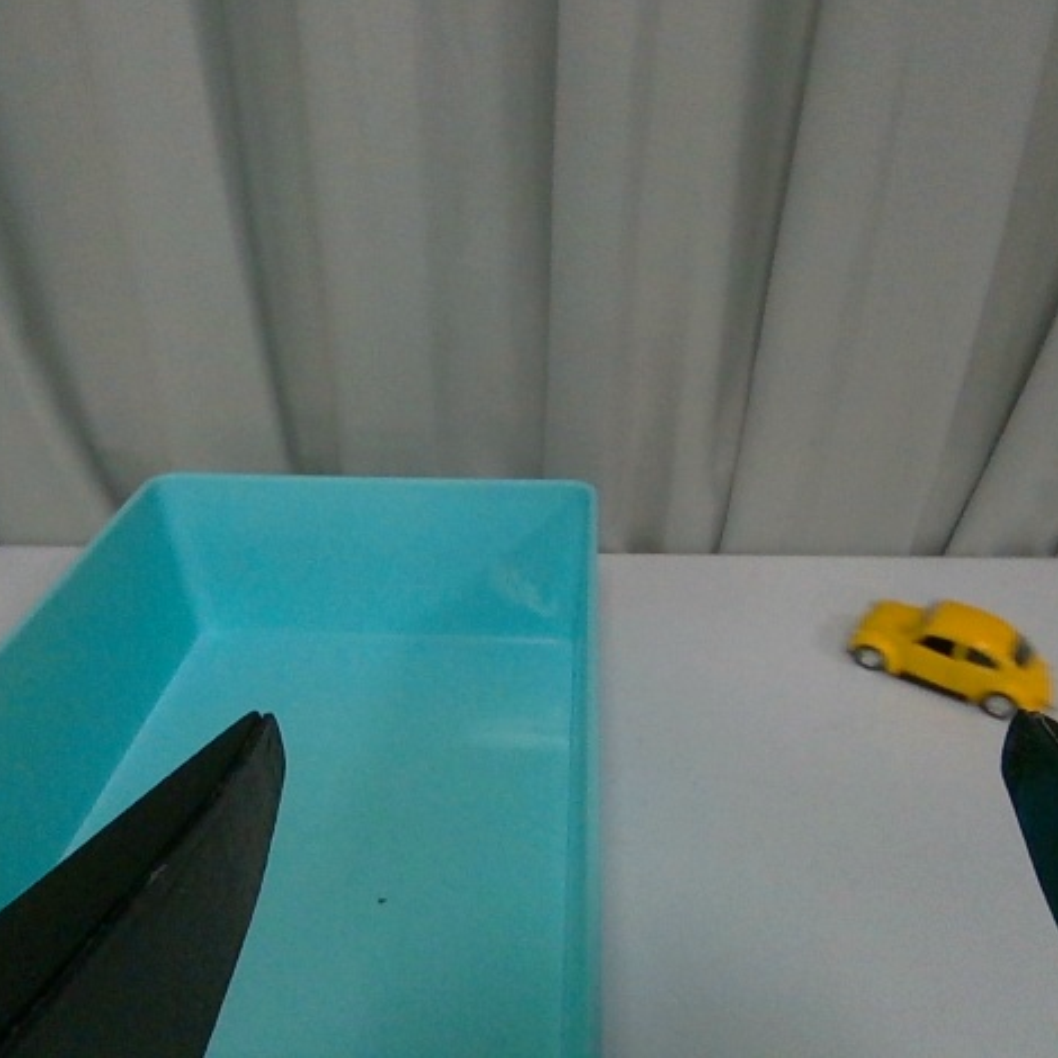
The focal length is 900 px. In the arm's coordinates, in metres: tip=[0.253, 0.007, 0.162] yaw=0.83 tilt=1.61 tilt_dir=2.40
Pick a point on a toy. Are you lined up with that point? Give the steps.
Toy: at (951, 653)
Going straight down, the gripper lands: below the image
Gap right in the image ≈ 0.214 m
Gap up in the image ≈ 0.313 m
Image right, in the arm's axes = (cos(yaw), sin(yaw)) = (cos(0.83), sin(0.83)) = (0.675, 0.738)
Image up, in the arm's axes = (-sin(yaw), cos(yaw)) = (-0.738, 0.675)
Move = gap right × image right + gap up × image up = 0.214 × (0.675, 0.738) + 0.313 × (-0.738, 0.675) = (-0.087, 0.369) m
New position = tip + move = (0.253, 0.007) + (-0.087, 0.369) = (0.166, 0.376) m
Distance to move = √((-0.087)² + 0.369²) = 0.379 m
Lined up (within 0.02 m)? 0.379 ≥ 0.02, so no
